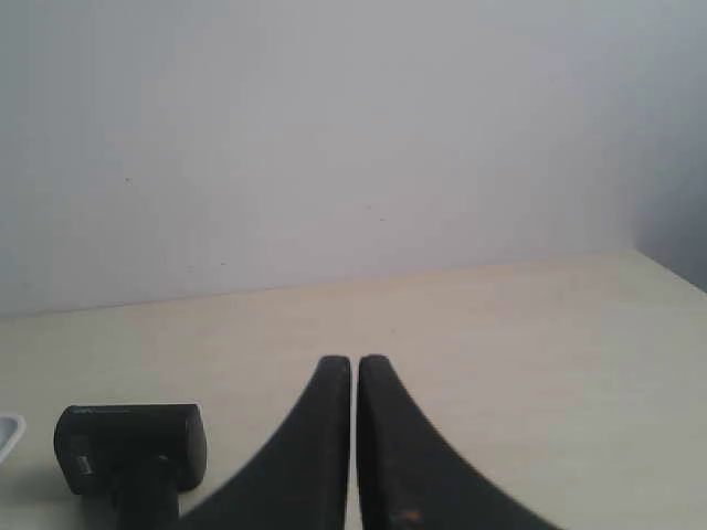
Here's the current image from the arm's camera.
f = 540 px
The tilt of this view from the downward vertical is 67 deg.
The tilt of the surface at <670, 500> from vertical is 90 deg.
